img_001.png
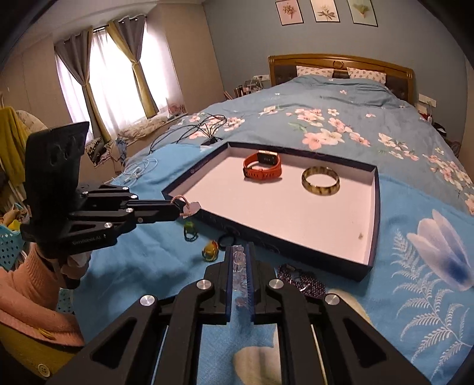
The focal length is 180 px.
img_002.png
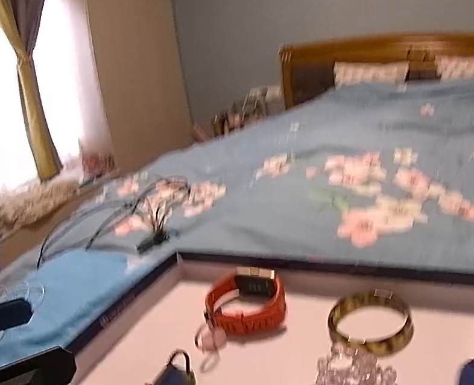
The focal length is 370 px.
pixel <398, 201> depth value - 57 cm
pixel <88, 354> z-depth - 27 cm
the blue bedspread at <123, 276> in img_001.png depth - 20 cm
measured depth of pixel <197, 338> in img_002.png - 28 cm
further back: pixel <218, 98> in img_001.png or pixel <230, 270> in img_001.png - pixel <218, 98> in img_001.png
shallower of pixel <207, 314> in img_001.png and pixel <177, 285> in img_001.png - pixel <207, 314> in img_001.png
